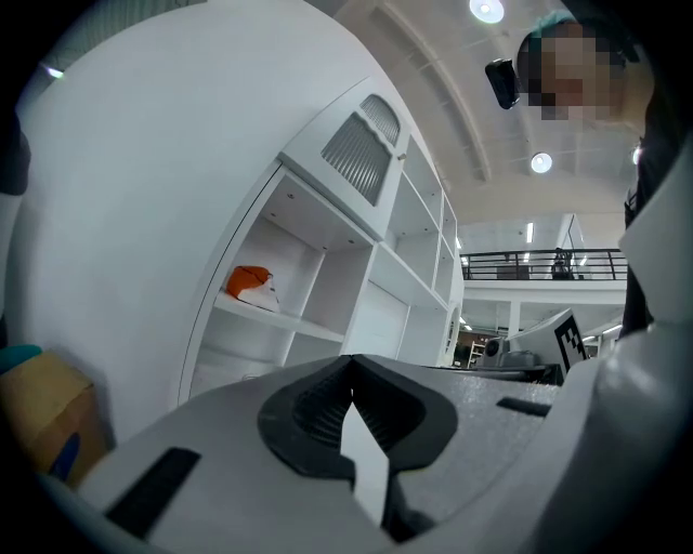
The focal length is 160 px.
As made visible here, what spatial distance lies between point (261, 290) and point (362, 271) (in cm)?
23.0

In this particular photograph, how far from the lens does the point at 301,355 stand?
16.72 inches

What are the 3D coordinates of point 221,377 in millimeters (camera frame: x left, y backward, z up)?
(355, -347, -284)

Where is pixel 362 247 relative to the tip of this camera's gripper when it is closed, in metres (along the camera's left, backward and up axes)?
(-0.029, -0.321, 0.130)

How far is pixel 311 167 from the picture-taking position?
269 millimetres

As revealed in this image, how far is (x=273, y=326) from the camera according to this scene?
1.549 ft

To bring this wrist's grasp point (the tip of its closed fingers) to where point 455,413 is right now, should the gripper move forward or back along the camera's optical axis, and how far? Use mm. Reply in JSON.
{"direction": "back", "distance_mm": 68}

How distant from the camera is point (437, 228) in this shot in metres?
0.726

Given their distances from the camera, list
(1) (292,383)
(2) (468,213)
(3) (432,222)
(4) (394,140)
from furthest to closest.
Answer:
(2) (468,213)
(3) (432,222)
(4) (394,140)
(1) (292,383)

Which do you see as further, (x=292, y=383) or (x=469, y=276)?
(x=469, y=276)

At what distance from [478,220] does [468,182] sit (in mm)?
1396

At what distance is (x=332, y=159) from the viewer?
306mm

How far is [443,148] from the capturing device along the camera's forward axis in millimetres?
3678

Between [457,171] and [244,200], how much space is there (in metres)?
6.227

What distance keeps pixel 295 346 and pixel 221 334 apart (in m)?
0.217

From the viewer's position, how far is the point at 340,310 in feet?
1.289

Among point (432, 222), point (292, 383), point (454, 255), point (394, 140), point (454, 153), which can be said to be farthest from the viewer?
point (454, 153)

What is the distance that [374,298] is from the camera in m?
0.789

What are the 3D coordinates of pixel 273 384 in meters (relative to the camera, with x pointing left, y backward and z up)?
(0.036, -0.067, -0.053)

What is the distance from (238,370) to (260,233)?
1.348ft

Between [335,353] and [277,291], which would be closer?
[335,353]

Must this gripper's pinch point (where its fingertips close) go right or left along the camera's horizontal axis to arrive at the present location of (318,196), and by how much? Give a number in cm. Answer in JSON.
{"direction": "left", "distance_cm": 6.6}

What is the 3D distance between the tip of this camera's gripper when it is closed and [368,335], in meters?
0.701

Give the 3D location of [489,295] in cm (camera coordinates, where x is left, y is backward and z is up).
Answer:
(-342.2, -322.3, -48.4)

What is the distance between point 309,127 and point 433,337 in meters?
1.031

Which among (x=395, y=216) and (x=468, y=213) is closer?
(x=395, y=216)

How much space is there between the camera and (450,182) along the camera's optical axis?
4545mm
